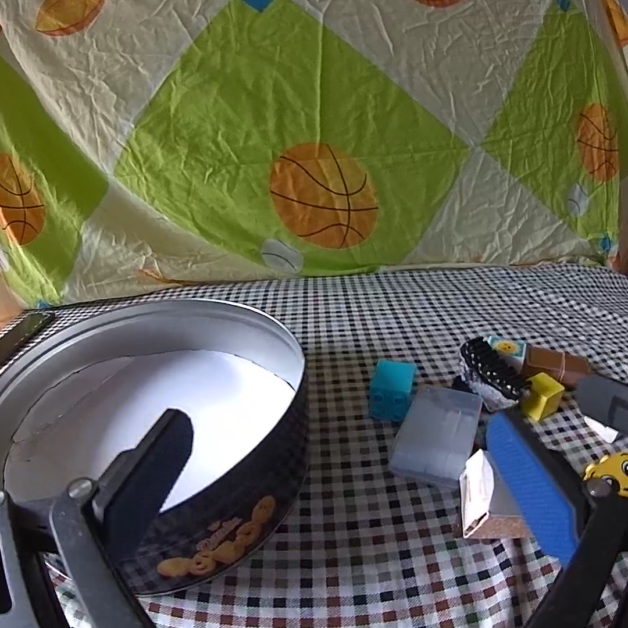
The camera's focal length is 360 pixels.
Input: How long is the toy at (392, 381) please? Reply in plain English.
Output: I'd put the toy at (392, 381) at 4.8 centimeters.
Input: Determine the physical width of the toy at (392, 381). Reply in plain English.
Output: I'd put it at 3.1 centimeters.
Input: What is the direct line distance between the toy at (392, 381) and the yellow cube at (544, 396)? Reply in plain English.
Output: roughly 12.6 centimeters
